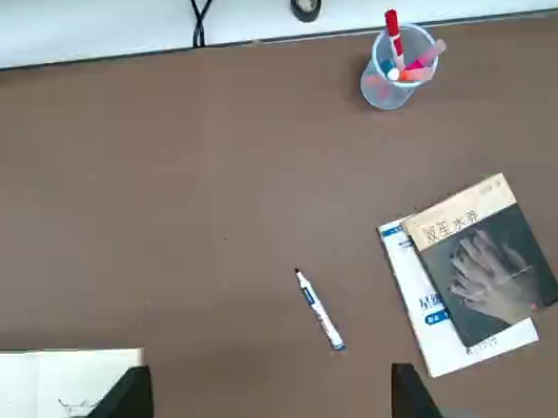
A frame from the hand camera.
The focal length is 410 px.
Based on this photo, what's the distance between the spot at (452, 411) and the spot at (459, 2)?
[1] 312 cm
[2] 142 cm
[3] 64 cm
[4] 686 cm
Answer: [3] 64 cm
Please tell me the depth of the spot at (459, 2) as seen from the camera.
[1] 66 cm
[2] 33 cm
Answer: [1] 66 cm
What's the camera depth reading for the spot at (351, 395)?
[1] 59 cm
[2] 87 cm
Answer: [1] 59 cm
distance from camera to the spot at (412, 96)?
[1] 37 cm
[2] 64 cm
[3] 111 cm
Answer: [2] 64 cm
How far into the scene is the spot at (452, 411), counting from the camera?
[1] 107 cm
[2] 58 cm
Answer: [2] 58 cm
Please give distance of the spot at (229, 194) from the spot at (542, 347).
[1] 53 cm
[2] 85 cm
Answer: [1] 53 cm
